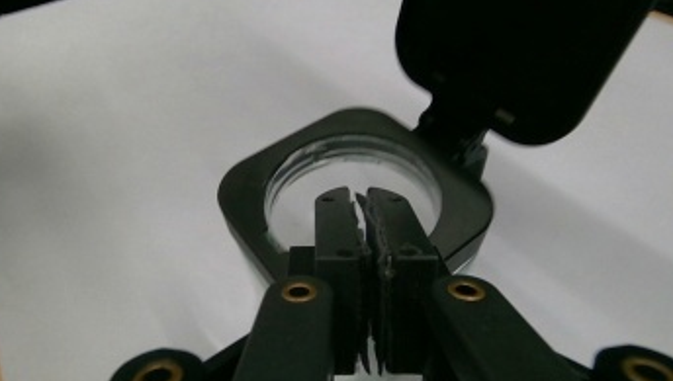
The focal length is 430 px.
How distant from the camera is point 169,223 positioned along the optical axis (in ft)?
0.76

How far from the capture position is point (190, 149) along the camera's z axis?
27.0cm

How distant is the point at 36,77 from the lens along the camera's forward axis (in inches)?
12.85

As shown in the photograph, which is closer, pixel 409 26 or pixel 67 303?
pixel 409 26

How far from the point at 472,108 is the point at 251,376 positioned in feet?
0.40

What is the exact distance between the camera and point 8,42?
0.36 m

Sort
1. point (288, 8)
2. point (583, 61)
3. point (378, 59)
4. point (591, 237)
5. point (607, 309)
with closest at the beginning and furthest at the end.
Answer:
point (583, 61) < point (607, 309) < point (591, 237) < point (378, 59) < point (288, 8)

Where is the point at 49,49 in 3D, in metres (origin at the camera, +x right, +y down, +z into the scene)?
(-0.245, -0.120, 0.352)

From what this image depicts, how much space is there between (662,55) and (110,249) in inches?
15.60

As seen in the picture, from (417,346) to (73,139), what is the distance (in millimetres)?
287

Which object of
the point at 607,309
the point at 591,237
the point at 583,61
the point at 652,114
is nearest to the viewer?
the point at 583,61

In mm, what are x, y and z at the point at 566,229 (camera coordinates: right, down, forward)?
(118, 20, 222)

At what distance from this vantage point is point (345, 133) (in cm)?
14.9

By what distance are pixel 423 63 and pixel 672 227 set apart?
16.9 cm

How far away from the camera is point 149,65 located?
0.34 m

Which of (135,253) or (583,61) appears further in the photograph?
(135,253)

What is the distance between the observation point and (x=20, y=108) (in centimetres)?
30.1

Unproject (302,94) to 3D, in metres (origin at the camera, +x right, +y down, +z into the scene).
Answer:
(-0.025, -0.069, 0.304)

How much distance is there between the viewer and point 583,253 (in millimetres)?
213

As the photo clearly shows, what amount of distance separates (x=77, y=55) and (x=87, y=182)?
15.6 cm

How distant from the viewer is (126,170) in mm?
258

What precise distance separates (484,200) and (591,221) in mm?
131

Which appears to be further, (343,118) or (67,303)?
(67,303)
